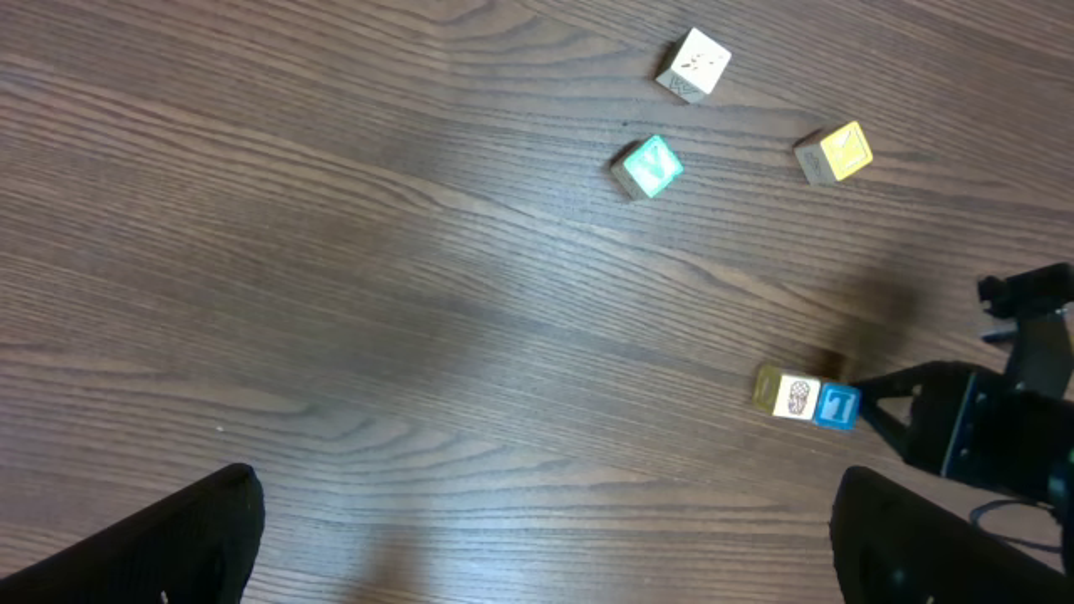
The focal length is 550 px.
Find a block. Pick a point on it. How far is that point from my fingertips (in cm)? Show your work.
Where the fingertips would meet: pixel (533, 495), depth ≈ 9.5 cm
Block: pixel (695, 64), depth ≈ 33.7 cm
Ahead = object depth - fingertip depth = 33.7 - 9.5 = 24.2 cm
Right of the fingertips ≈ 9.8 cm
Down from the fingertips ≈ -18.2 cm
Straight-line distance = sqrt(ahead^2 + right^2 + down^2) = sqrt(24.2^2 + 9.8^2 + (-18.2)^2) = 31.8 cm
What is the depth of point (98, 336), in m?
0.34
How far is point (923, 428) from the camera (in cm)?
31.2
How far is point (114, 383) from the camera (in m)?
0.34
